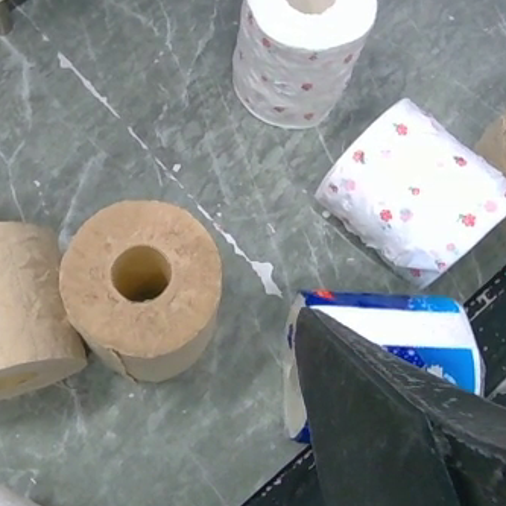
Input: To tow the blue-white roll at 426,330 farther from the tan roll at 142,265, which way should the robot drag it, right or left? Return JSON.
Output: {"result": "right"}
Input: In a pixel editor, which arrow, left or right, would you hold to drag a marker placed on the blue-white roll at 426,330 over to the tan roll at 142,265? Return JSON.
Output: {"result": "left"}
